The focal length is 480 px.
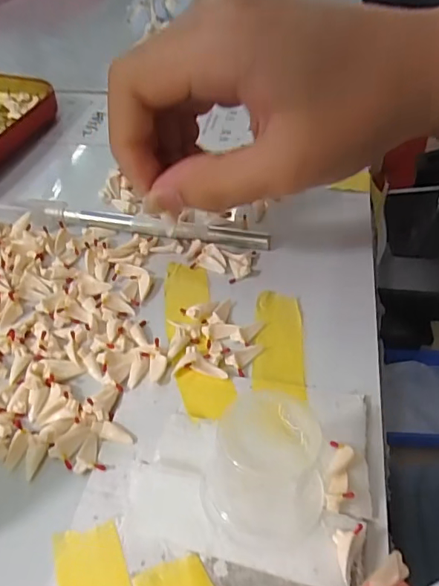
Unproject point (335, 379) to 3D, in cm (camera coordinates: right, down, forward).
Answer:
(4.5, 3.4, 18.3)

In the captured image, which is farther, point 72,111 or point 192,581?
point 72,111

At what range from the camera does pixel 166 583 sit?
0.405 feet

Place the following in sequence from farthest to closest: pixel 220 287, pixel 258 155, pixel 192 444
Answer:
pixel 220 287, pixel 258 155, pixel 192 444

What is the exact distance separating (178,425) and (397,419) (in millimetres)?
926

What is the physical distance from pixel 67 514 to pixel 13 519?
0.059 ft

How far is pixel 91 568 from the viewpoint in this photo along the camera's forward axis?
0.418 feet

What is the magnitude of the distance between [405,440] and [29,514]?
952mm

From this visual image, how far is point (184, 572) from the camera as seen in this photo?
126 mm

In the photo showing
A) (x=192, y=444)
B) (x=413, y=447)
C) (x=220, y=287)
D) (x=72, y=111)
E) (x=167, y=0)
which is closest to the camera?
(x=192, y=444)

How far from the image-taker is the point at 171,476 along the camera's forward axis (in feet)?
0.482

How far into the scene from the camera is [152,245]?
0.240m

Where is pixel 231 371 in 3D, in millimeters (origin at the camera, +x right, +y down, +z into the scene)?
(5, 32, 186)

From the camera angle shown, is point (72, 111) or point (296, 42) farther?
point (72, 111)

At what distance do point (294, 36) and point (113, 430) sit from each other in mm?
141

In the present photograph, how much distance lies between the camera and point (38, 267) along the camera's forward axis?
0.766ft

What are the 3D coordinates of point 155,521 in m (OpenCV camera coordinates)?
(-0.020, 0.071, 0.137)

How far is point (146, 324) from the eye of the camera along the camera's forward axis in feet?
0.681

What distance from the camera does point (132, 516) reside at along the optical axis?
139mm

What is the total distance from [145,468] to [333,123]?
0.133 m

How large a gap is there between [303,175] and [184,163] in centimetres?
4.5

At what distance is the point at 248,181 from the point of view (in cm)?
18.4

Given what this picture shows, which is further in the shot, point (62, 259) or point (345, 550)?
point (62, 259)
